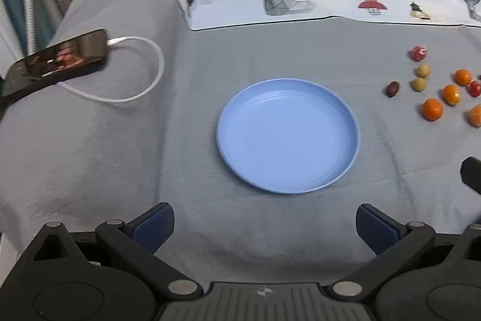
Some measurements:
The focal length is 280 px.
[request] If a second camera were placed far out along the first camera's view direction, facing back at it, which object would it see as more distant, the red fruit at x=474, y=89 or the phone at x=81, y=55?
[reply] The phone
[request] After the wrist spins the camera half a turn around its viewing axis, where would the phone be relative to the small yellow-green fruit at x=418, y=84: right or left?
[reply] Right
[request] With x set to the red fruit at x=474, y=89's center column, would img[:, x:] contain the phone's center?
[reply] No
